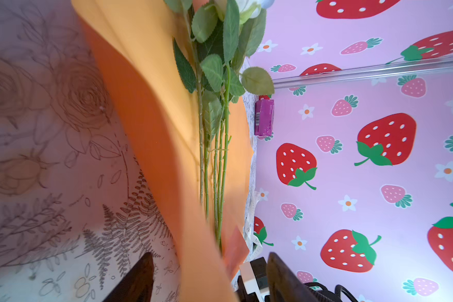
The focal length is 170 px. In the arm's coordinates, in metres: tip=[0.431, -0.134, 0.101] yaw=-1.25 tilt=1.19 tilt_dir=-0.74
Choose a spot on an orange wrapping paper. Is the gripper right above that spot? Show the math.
Orange wrapping paper: pixel (131, 29)
Going straight down, the gripper lands at: (100, 234)
Gap right in the image ≈ 0.019 m
Gap up in the image ≈ 0.155 m
Image right, in the arm's axes = (cos(yaw), sin(yaw)) = (cos(-1.25), sin(-1.25)) = (0.315, -0.949)
Image up, in the arm's axes = (-sin(yaw), cos(yaw)) = (0.949, 0.315)
Move = gap right * image right + gap up * image up = 0.019 * (0.315, -0.949) + 0.155 * (0.949, 0.315) = (0.153, 0.031) m
New position = tip + move = (0.431, -0.134) + (0.153, 0.031) = (0.584, -0.103) m
Distance to move = sqrt(0.153^2 + 0.031^2) = 0.156 m
Lined up (within 0.02 m)? 0.156 >= 0.02, so no
